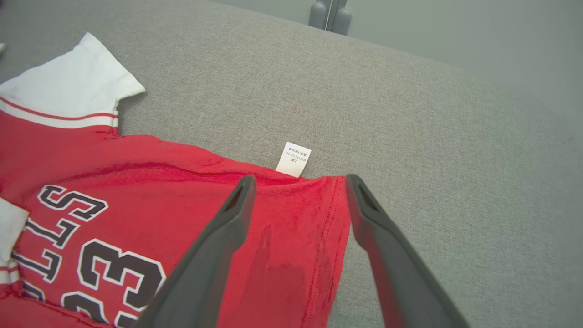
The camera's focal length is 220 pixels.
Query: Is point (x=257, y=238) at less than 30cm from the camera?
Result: Yep.
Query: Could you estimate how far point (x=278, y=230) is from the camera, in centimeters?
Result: Its depth is about 21.3cm.
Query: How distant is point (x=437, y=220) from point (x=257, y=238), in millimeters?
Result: Approximately 188mm.
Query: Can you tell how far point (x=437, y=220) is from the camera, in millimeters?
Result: 236mm.
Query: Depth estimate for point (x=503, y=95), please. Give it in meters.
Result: 0.329m.
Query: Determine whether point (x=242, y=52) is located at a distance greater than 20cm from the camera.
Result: Yep.
